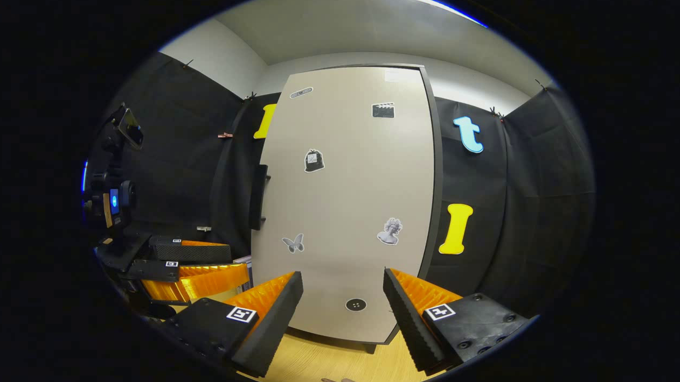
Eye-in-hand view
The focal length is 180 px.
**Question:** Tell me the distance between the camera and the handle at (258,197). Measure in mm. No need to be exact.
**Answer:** 328 millimeters

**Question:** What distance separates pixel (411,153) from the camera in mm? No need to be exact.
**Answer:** 270 millimeters

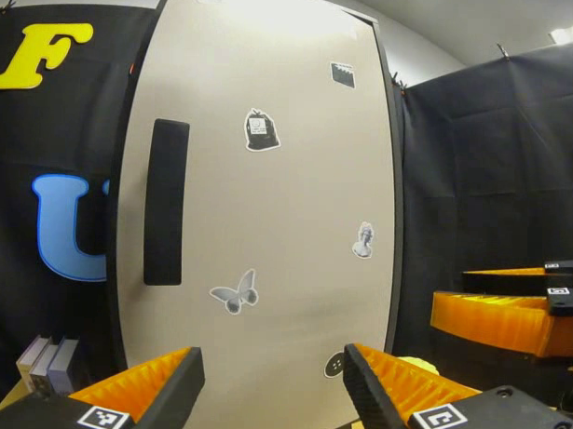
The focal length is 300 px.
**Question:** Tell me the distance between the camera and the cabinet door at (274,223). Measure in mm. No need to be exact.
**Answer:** 345 millimeters

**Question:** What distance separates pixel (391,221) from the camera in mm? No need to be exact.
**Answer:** 416 millimeters

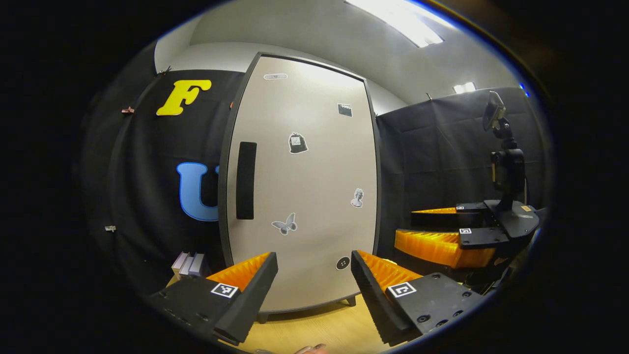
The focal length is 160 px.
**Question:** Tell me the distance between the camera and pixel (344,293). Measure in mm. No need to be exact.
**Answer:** 332 millimeters

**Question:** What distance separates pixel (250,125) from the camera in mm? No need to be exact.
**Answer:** 285 millimeters

